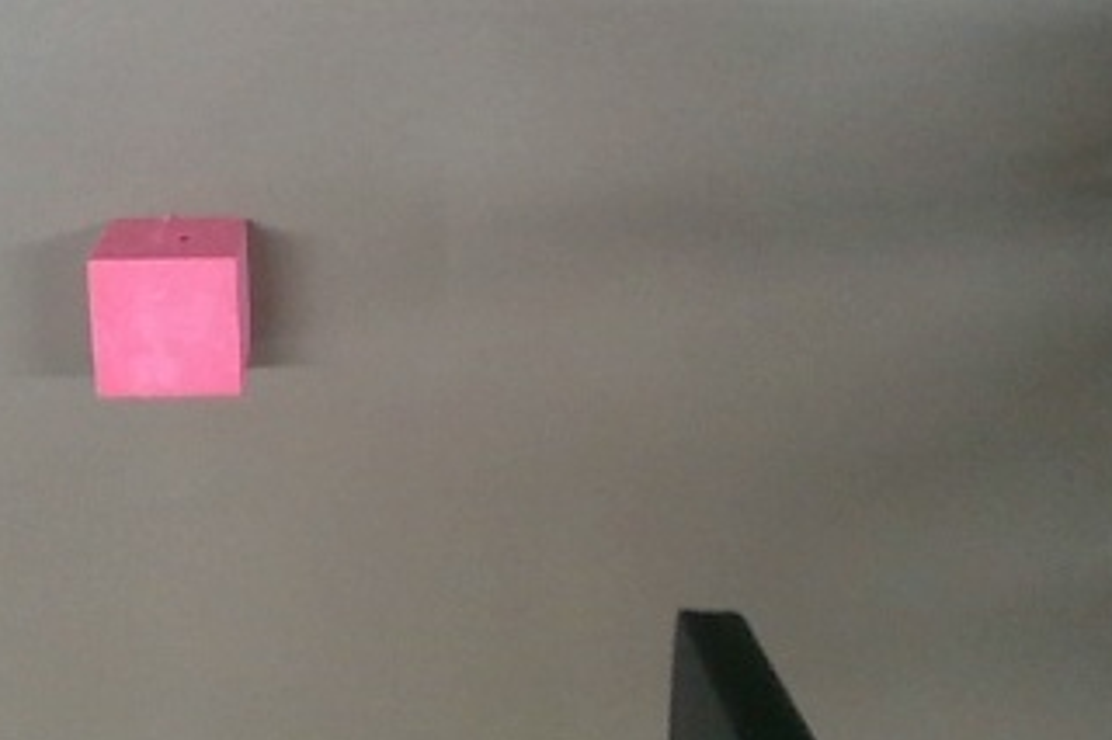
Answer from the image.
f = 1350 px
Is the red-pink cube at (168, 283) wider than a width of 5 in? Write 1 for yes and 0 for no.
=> 0
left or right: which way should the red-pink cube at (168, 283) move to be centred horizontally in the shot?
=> right
